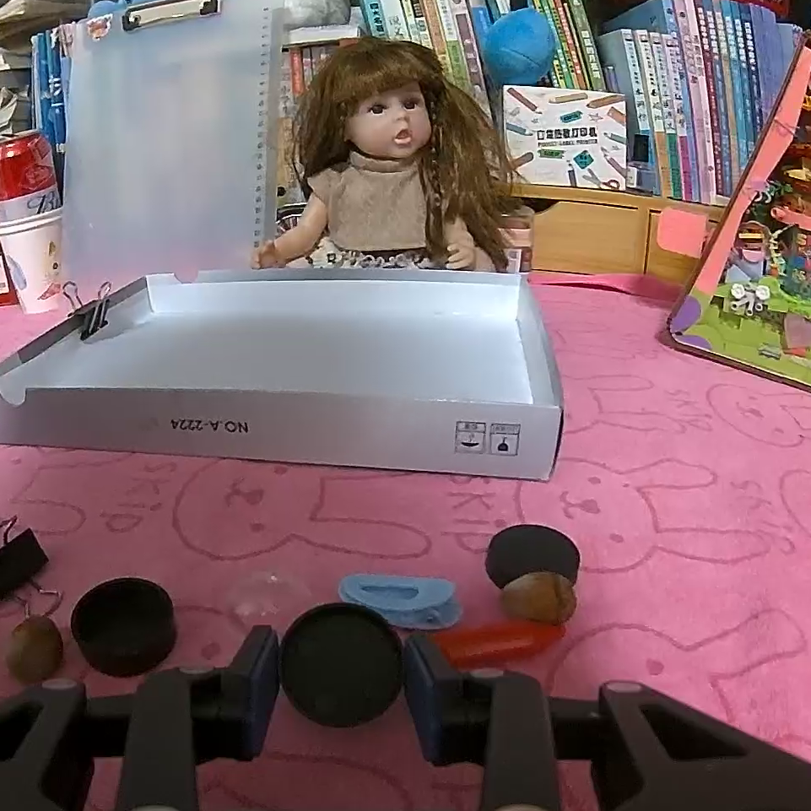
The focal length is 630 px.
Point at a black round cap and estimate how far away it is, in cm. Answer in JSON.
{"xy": [342, 667], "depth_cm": 13.0}
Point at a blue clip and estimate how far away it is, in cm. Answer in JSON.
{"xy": [399, 600], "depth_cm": 19.2}
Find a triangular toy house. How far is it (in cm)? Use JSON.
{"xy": [804, 233], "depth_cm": 30.8}
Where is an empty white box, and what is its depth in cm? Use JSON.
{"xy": [264, 440], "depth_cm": 27.4}
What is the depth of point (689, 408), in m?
0.320
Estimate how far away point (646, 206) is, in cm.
49.4
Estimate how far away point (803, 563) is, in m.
0.204
